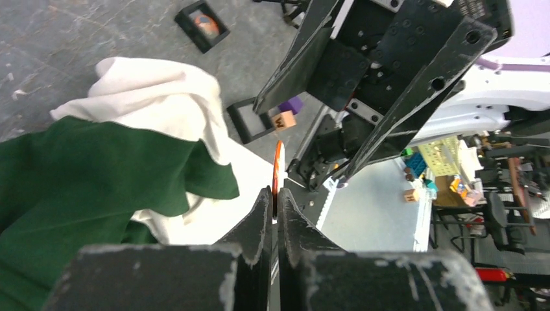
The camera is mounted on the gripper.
| viewer distance to pixel x=456, y=216 | 3.42m |
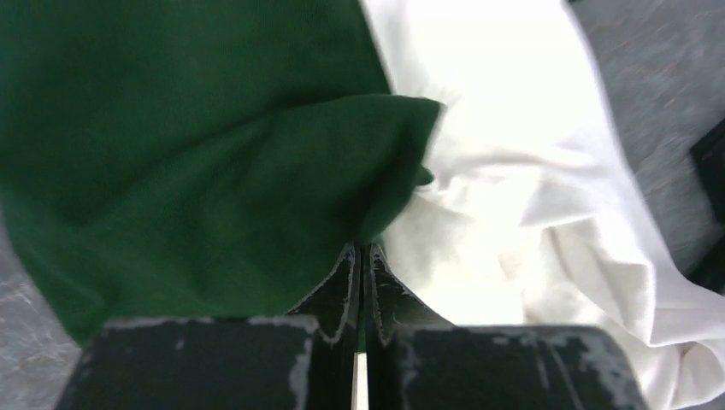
| viewer distance to pixel x=391, y=32 | 0.16m |
